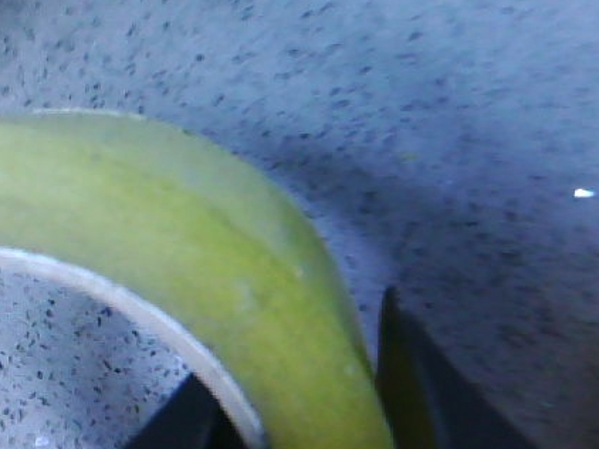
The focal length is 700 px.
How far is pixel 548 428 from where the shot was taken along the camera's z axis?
211mm

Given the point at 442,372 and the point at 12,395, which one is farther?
the point at 12,395

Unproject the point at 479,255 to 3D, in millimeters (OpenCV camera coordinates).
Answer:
(54, 9, 211)

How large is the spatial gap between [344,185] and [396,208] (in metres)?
0.017

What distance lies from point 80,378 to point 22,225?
0.142 metres

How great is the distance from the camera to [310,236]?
122mm

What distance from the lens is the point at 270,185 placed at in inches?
5.32

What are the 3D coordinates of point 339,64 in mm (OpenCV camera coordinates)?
(12, -49, 211)

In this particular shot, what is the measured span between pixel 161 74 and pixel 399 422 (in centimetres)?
14.4

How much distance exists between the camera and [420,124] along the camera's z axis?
0.211 m

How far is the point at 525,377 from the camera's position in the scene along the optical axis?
0.211m

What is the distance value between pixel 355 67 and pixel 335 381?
0.462 ft

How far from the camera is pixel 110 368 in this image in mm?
212

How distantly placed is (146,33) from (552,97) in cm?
12.5

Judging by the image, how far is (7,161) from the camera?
8.2 centimetres

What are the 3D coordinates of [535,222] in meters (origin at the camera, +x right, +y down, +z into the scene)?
(0.071, -0.001, 0.211)

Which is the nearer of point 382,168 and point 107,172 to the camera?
point 107,172

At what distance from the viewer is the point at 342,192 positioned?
0.211 metres

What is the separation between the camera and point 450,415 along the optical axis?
3.28 inches

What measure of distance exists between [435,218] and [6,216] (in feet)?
0.490

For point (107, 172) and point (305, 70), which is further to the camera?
point (305, 70)
